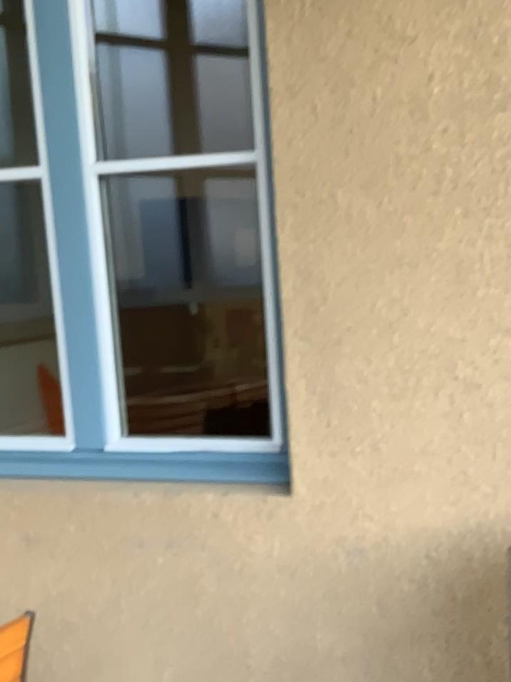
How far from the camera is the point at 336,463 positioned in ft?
9.06

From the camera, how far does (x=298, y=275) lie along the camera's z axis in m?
2.76

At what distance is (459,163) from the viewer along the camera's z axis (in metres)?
2.57

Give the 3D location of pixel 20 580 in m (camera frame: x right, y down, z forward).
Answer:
(-0.64, 0.65, 3.13)

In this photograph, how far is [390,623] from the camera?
2.74 metres

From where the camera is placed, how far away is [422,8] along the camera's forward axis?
8.43 feet

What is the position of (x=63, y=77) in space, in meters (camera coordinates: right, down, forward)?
(-0.50, -0.68, 3.09)

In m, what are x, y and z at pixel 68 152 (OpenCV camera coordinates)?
(-0.49, -0.49, 3.11)

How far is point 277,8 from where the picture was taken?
2721 millimetres

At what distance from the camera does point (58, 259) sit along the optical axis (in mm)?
3144

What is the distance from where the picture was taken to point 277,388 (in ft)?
9.25

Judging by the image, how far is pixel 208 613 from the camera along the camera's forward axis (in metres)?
2.93
